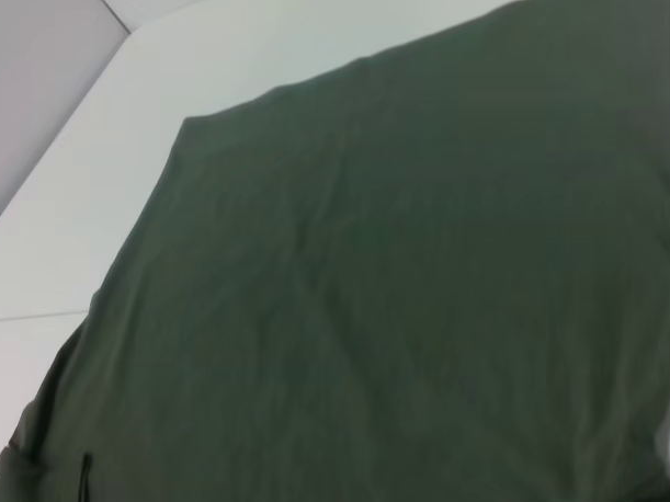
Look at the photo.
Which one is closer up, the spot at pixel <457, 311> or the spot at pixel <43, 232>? the spot at pixel <457, 311>
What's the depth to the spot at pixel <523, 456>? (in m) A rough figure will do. about 0.32 metres
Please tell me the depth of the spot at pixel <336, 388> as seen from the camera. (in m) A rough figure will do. about 0.41 metres
